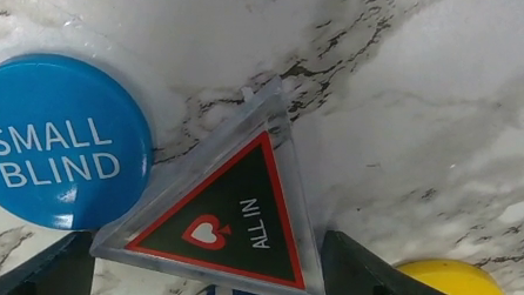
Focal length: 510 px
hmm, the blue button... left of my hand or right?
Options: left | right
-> left
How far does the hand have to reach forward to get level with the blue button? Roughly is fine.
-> 1 cm.
